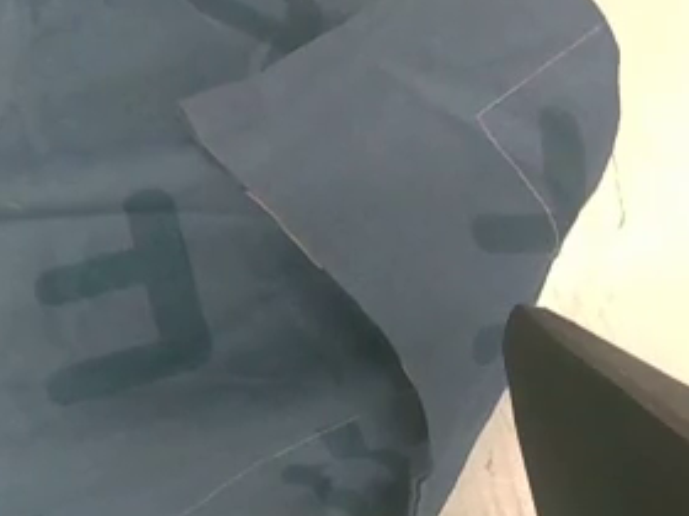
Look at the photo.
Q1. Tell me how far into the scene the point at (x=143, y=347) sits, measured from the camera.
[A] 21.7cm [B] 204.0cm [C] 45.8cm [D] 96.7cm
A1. [A]

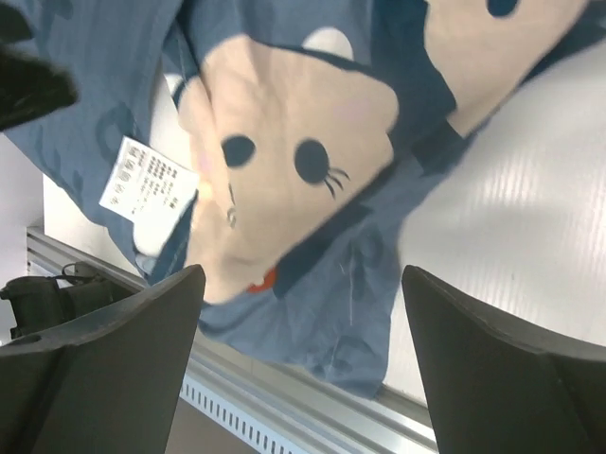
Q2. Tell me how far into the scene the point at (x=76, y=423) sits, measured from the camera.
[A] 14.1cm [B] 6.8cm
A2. [B]

